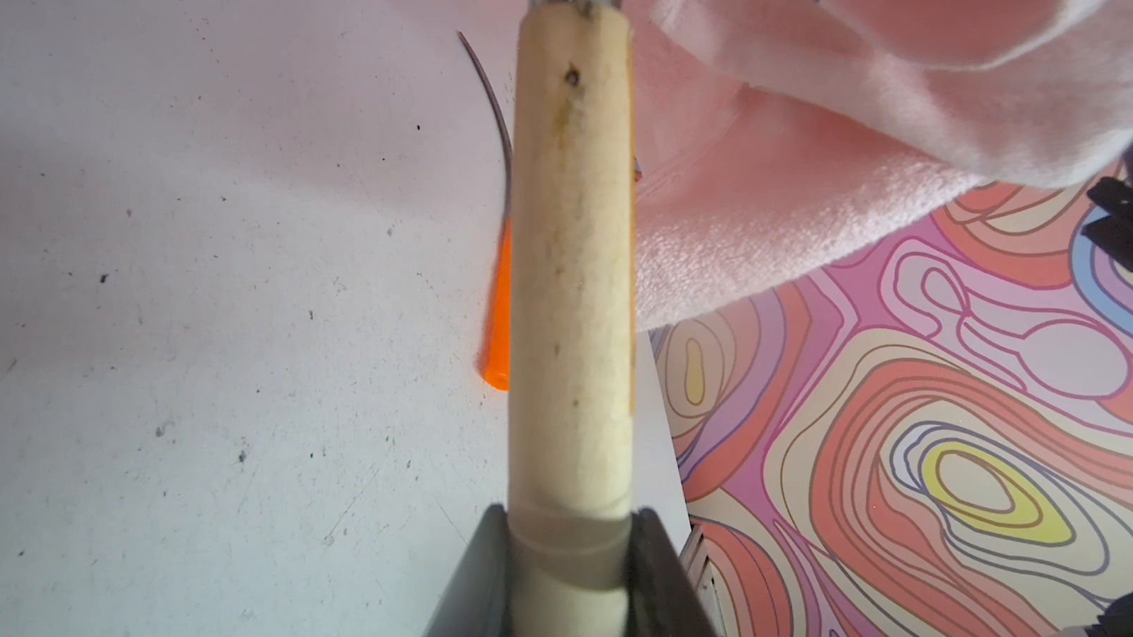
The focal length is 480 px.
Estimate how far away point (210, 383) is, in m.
0.190
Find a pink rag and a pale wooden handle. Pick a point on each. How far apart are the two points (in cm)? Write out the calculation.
Pink rag: at (916, 21), depth ≈ 11.0 cm
Pale wooden handle: at (571, 390), depth ≈ 7.9 cm
Difference in the image plane ≈ 10.8 cm
Depth difference = 11.0 - 7.9 = 3.1 cm
Distance = √(difference in the image plane² + depth difference²) = √(10.8² + 3.1²) = 11.2 cm
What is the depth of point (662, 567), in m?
0.076
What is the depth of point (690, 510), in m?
0.733
